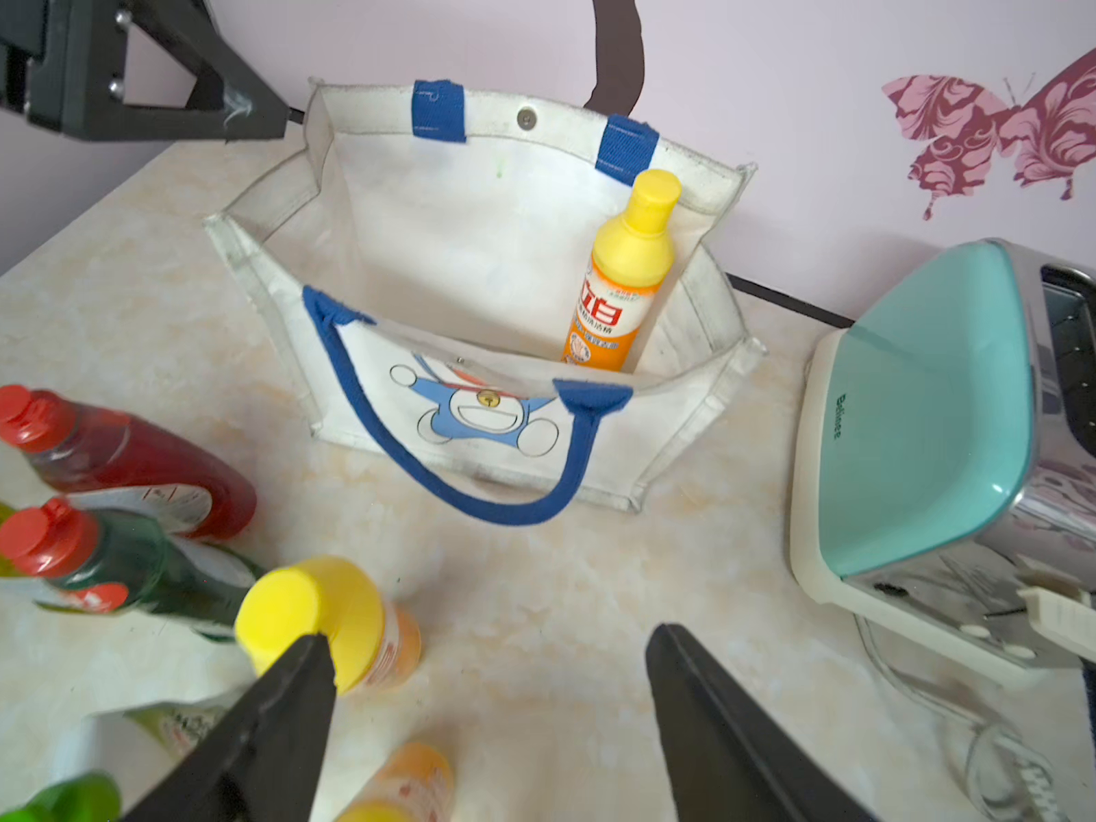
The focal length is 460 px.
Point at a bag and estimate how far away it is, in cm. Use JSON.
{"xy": [405, 252], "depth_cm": 43.1}
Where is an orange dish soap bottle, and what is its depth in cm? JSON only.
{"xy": [633, 252], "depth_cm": 29.6}
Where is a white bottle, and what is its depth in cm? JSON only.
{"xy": [135, 743], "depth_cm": 21.8}
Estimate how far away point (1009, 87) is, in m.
0.39
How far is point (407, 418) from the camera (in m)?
0.41
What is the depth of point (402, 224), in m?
0.41
